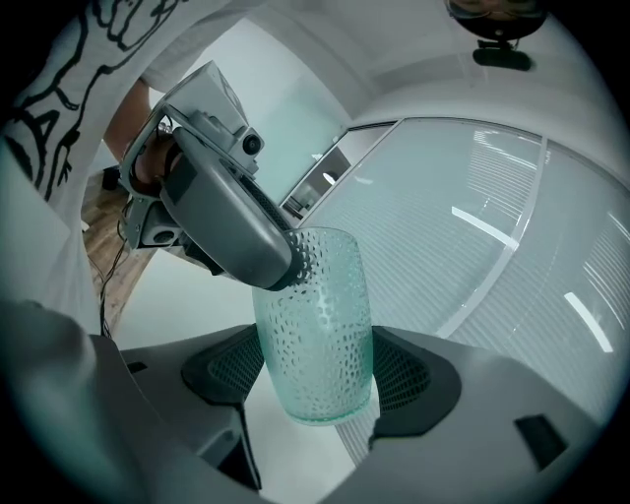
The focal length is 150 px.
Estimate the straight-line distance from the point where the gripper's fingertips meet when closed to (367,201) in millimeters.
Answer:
867

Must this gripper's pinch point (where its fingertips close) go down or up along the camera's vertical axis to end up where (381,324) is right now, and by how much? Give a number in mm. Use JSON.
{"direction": "down", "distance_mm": 218}

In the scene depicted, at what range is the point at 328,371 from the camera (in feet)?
0.244

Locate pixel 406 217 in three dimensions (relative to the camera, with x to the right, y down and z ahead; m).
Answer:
(0.424, -0.159, 0.621)

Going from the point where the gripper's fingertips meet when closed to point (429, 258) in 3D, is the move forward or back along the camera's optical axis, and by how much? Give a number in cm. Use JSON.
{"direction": "forward", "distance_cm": 37.3}

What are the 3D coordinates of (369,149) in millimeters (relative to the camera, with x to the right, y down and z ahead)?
(451, -841, 1047)

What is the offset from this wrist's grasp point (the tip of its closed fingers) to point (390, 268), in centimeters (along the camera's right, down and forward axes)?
(31.8, 1.7, 46.8)

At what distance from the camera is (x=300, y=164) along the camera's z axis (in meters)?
1.787

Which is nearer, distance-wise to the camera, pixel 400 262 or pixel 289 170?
pixel 400 262

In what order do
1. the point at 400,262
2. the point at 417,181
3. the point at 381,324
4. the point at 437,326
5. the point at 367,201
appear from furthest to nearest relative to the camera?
1. the point at 367,201
2. the point at 417,181
3. the point at 400,262
4. the point at 381,324
5. the point at 437,326

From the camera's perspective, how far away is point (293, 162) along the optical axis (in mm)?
1750

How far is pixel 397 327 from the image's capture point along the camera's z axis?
452 millimetres

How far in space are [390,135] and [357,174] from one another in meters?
0.496

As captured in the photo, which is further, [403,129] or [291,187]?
[291,187]

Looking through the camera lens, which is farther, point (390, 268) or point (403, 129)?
point (403, 129)

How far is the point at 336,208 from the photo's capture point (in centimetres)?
100.6

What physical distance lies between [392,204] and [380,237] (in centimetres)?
20.3

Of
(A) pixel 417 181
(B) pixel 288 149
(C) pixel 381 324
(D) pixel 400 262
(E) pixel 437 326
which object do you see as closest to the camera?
(E) pixel 437 326

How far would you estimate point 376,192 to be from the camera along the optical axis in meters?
0.814

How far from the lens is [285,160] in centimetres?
171.4

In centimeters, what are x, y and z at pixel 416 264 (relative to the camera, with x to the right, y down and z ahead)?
(39.1, 5.0, 50.6)

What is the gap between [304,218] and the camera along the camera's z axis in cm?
121.5

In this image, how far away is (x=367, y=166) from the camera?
3.216 feet

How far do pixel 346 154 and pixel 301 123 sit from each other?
744 millimetres

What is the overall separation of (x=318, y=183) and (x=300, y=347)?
84.68 inches

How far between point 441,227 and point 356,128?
1.794 m

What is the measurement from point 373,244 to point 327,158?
1700 millimetres
